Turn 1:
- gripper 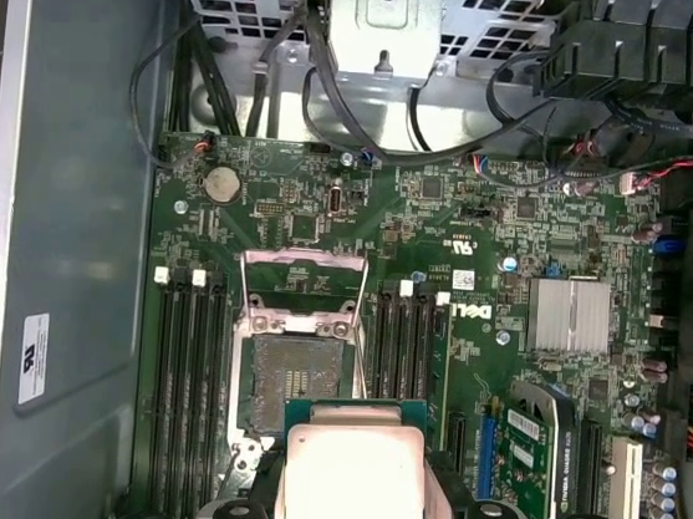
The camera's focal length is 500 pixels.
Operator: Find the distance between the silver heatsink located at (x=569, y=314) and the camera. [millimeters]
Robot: About 290 mm.
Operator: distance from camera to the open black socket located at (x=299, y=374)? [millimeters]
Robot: About 282 mm.
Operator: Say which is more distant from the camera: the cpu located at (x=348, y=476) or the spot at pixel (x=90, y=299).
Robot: The spot at pixel (x=90, y=299).
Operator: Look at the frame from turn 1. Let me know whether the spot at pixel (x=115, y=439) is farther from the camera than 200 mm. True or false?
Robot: True.
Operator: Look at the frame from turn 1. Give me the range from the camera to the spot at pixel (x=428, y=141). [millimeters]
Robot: About 311 mm.
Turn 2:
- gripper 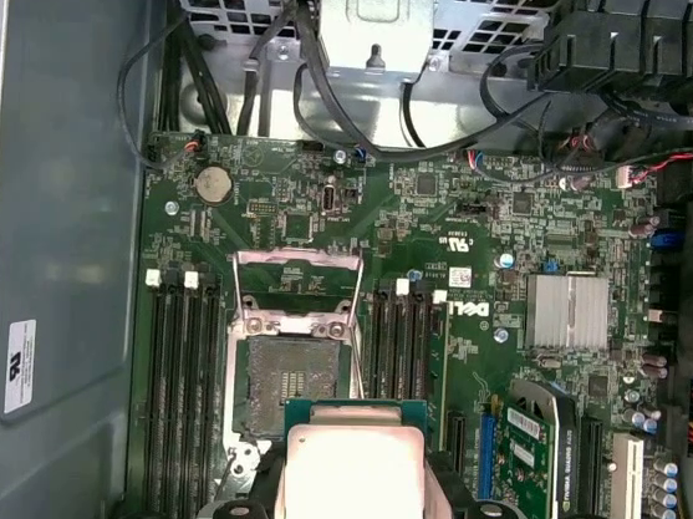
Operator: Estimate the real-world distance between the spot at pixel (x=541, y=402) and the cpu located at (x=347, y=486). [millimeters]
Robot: About 128 mm.
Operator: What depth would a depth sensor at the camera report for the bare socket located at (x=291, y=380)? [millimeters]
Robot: About 277 mm.
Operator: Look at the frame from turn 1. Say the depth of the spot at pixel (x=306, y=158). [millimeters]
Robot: About 292 mm.
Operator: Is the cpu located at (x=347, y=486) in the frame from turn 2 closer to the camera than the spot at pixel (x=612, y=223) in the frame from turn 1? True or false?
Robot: True.
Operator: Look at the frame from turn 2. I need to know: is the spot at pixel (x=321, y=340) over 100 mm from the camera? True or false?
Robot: True.
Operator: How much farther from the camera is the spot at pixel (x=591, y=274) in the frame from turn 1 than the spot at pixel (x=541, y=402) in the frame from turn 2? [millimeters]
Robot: 64 mm.
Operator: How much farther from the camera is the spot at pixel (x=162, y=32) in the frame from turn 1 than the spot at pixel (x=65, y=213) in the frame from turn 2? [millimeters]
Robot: 89 mm.
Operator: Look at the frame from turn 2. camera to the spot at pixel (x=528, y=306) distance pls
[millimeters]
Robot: About 292 mm.
